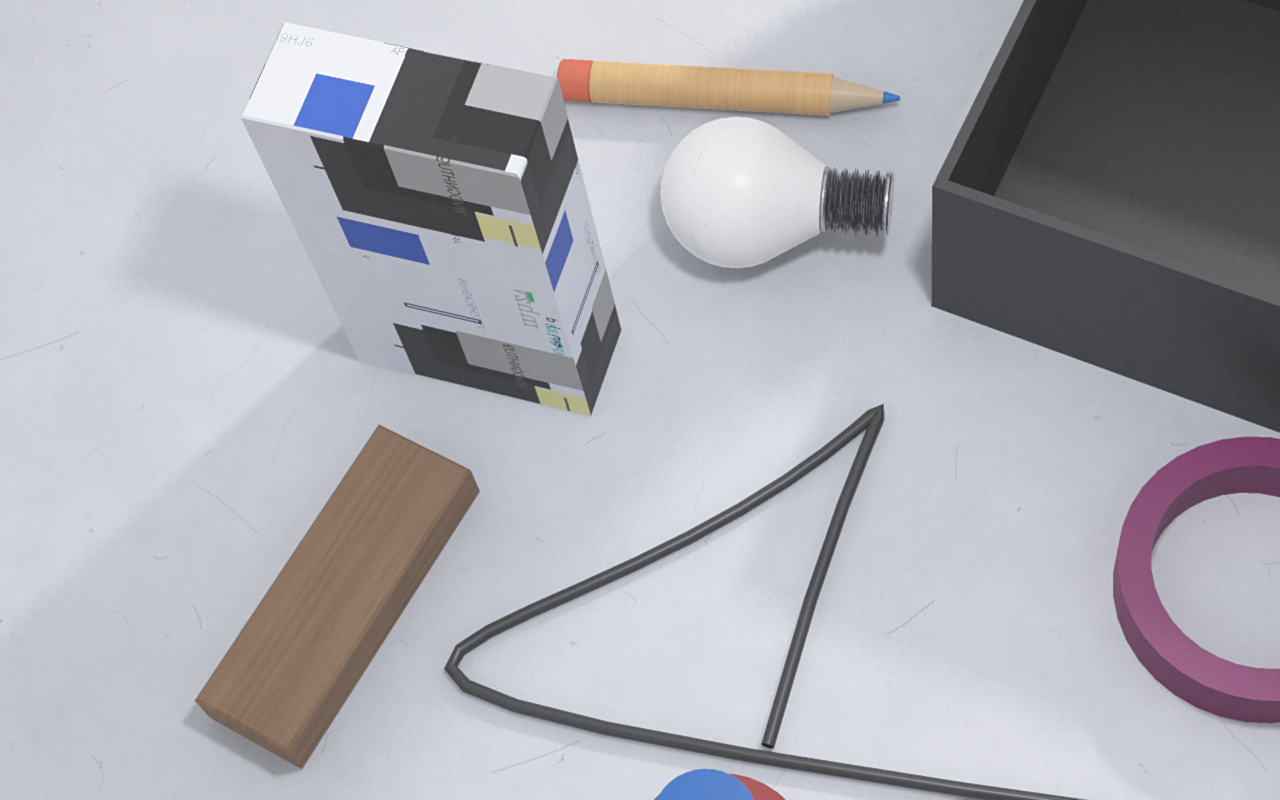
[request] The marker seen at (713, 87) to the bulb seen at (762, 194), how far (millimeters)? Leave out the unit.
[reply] 84
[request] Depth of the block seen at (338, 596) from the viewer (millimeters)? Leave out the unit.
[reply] 818
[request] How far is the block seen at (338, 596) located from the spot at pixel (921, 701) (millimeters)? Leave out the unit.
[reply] 213
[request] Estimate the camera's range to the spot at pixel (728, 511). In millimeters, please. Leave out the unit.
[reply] 835
